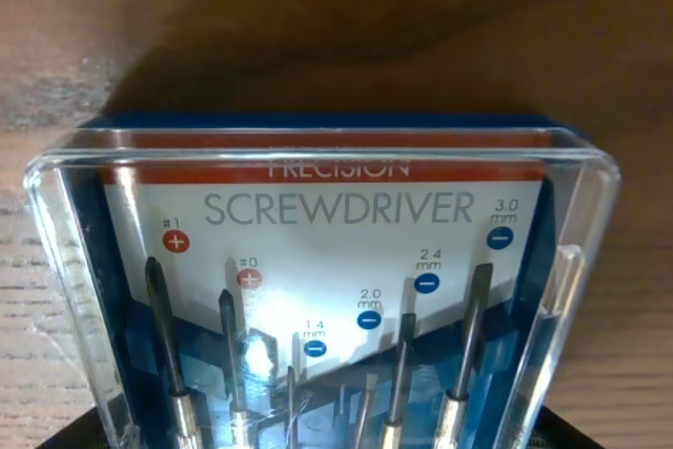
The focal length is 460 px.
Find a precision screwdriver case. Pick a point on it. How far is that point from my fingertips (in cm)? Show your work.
Where the fingertips would meet: pixel (310, 424), depth ≈ 9.5 cm
Precision screwdriver case: pixel (322, 265), depth ≈ 7.3 cm
Ahead = object depth - fingertip depth = 7.3 - 9.5 = -2.2 cm
Right of the fingertips ≈ 0.2 cm
Down from the fingertips ≈ -3.3 cm
Straight-line distance = √(ahead² + right² + down²) = √((-2.2)² + 0.2² + (-3.3)²) = 4.0 cm
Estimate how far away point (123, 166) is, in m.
0.062
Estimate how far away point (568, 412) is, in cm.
9.8
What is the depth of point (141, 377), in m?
0.080
